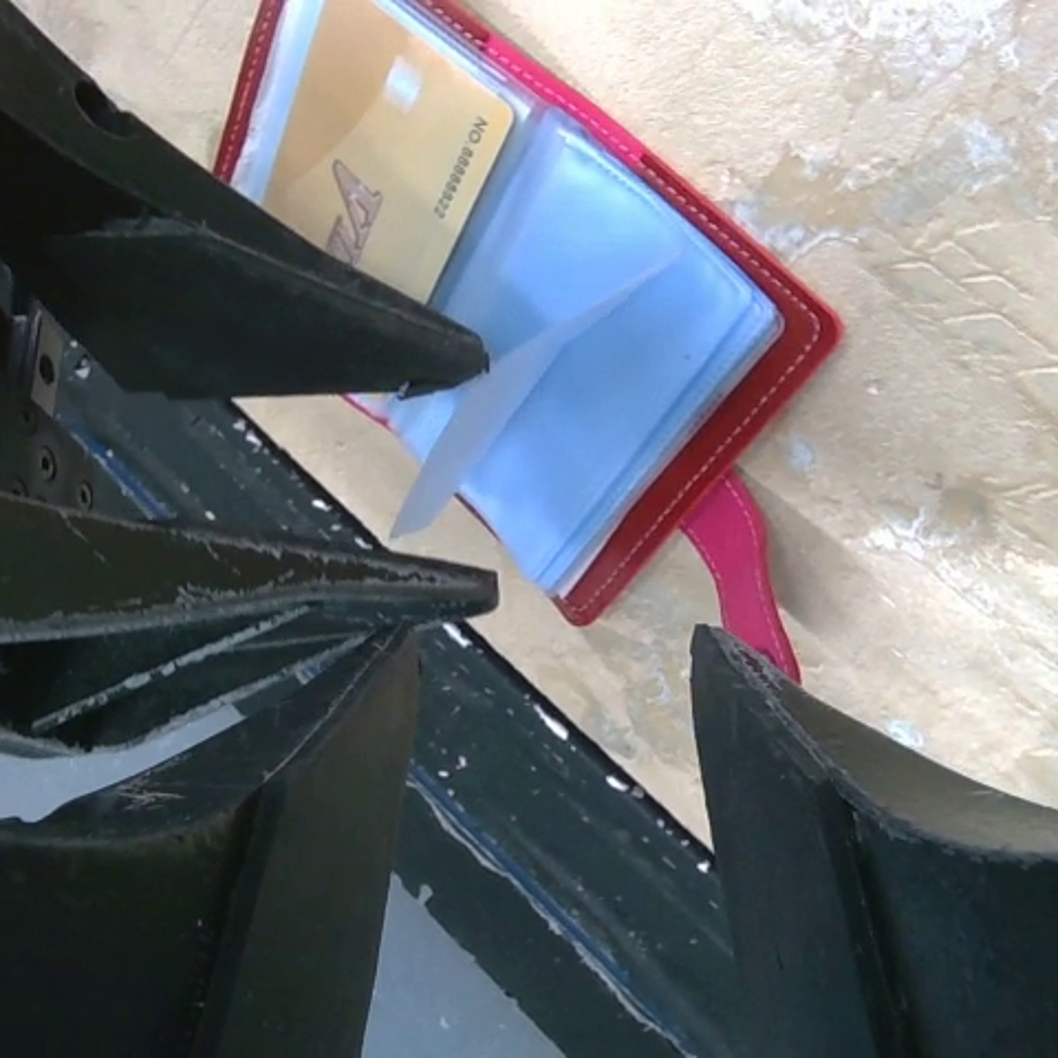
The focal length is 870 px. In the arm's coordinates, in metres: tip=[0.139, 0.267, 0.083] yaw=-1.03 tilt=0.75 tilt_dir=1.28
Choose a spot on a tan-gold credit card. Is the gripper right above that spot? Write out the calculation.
Tan-gold credit card: at (395, 133)
Spot straight below the gripper: (707, 534)
Offset right in the picture ≈ -0.081 m
Offset up in the picture ≈ 0.089 m
Picture right, in the arm's axes = (cos(yaw), sin(yaw)) = (cos(-1.03), sin(-1.03)) = (0.515, -0.857)
Picture up, in the arm's axes = (-sin(yaw), cos(yaw)) = (0.857, 0.515)
Move = offset right × picture right + offset up × picture up = -0.081 × (0.515, -0.857) + 0.089 × (0.857, 0.515) = (0.035, 0.115) m
Goal = tip + move = (0.139, 0.267) + (0.035, 0.115) = (0.174, 0.382) m
Length of the move = √(0.035² + 0.115²) = 0.120 m
Lined up (within 0.02 m)? 0.120 ≥ 0.02, so no
